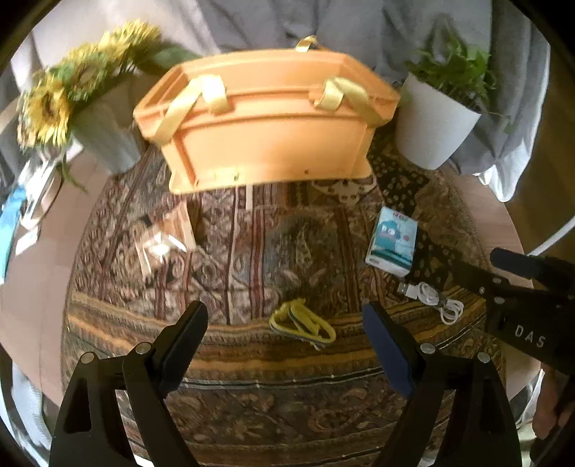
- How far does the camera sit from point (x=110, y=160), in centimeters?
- 27.9cm.
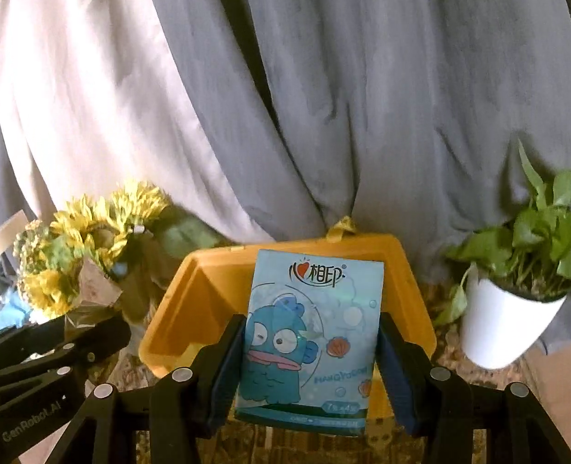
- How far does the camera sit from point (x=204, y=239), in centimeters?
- 41.5cm.
